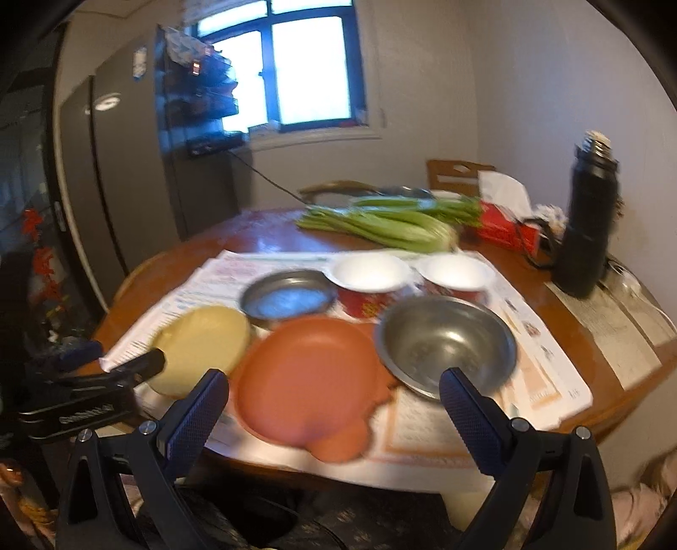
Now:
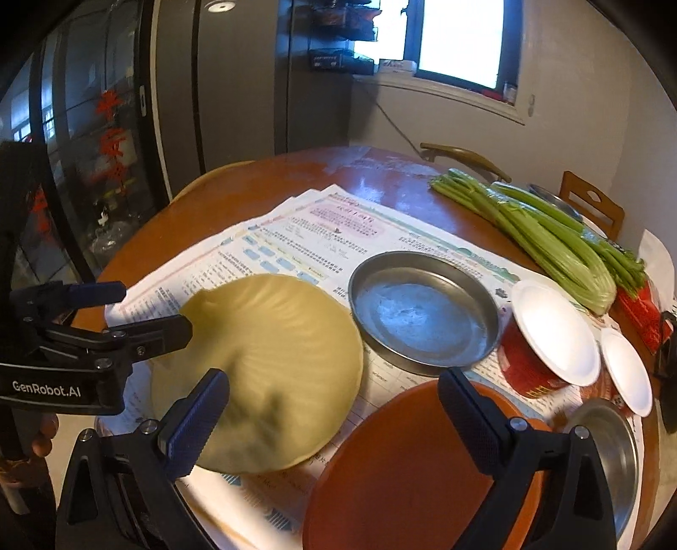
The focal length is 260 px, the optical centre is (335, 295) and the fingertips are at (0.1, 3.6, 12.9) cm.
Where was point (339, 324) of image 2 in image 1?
[235, 317]
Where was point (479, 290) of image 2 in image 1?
[320, 275]
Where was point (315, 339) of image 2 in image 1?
[226, 330]
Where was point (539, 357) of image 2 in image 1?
[353, 290]
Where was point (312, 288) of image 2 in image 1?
[218, 307]
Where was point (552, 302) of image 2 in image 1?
[369, 260]
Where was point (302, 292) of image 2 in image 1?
[216, 311]
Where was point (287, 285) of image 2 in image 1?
[205, 310]
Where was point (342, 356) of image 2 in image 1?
[239, 330]
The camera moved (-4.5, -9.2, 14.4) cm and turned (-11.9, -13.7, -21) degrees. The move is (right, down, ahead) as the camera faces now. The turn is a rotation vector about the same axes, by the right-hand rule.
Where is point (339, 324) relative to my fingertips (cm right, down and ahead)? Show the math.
Match in image 1: (235, 317)
Lens distortion: small
Corrected for the turn = (235, 317) rotated by (11.9, 13.7, 21) degrees = (308, 239)
Parallax in y = 239 - 324 = -85 px
Pixels from centre = 239 - 295 = -56 px
Depth = (focal length * move down - pixels from centre * move ahead) / parallax = (260 * (-9.2) - (-56) * 14.4) / (-85) = (-2392 - (-806.4)) / (-85) = -1585.6 / (-85) = 18.7 cm
Right of the camera = (x - centre x) * depth / focal length = (339 - 335) * 18.7 / 260 = 0.3 cm
Down from the camera = (y - centre y) * depth / focal length = (324 - 295) * 18.7 / 260 = 2.1 cm
From the fingertips = (right, down, depth) - fingertips = (0.3, 2.1, 18.7) - (0.1, 3.6, 12.9) = (0.2, -1.5, 5.8) cm
Is that point where the fingertips would close? no
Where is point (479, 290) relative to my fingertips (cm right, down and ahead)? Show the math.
Match in image 1: (320, 275)
Lens distortion: too large to triangulate
Estimated depth ≈ 22.8 cm
Right of the camera ≈ 14.1 cm
Down from the camera ≈ -0.6 cm
From the fingertips = (right, down, depth) - fingertips = (14.1, -0.6, 22.8) - (0.1, 3.6, 12.9) = (14.0, -4.2, 9.9) cm
Is that point where the fingertips would close? no
